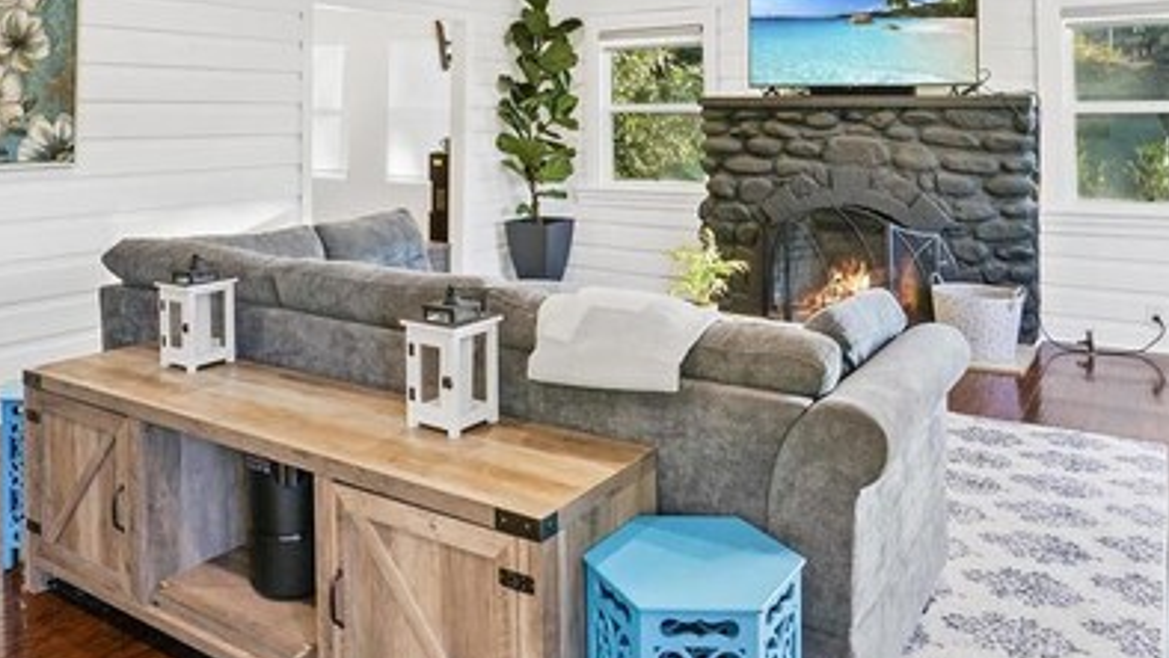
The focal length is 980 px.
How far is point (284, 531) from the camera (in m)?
2.39
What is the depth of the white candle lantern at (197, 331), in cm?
278.3
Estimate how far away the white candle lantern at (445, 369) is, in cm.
223.6
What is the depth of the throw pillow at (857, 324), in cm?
242.0
